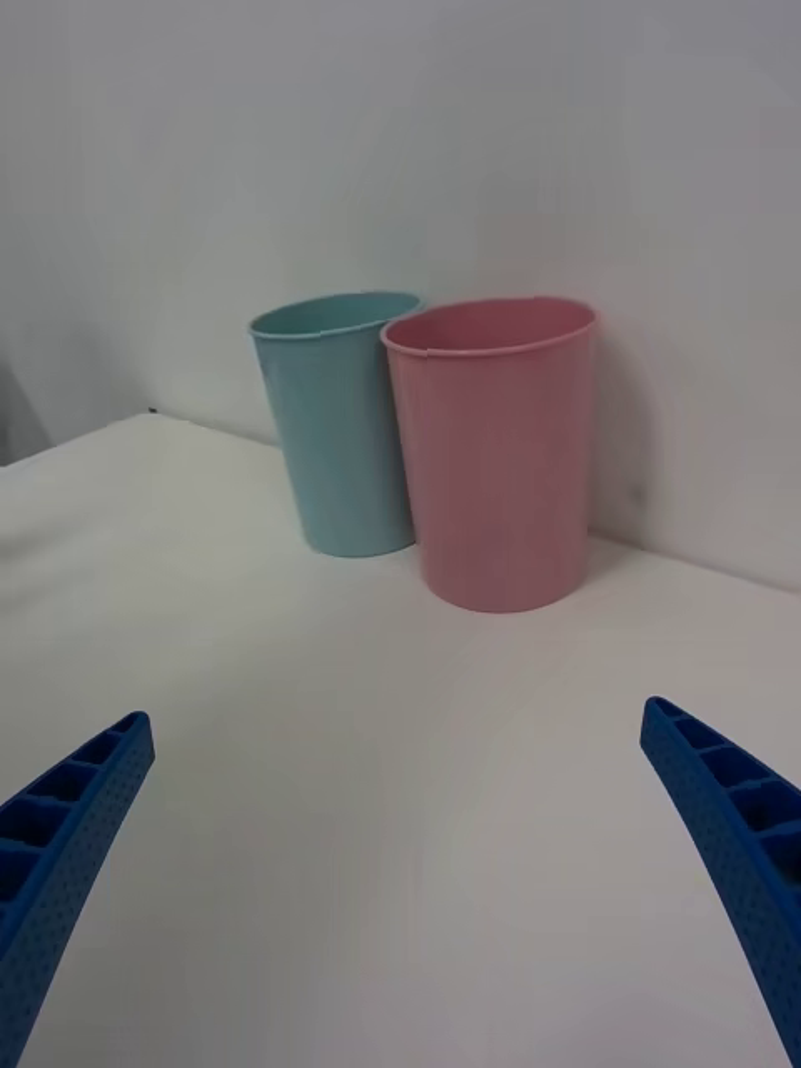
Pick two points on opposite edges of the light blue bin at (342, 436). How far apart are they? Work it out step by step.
Physical size ~ 26.4 cm
Opposite edges: (335, 296), (335, 556)
Apparent size = 556 - 296 = 260 px
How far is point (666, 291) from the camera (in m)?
0.488
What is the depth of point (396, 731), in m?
0.453
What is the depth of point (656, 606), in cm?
53.1
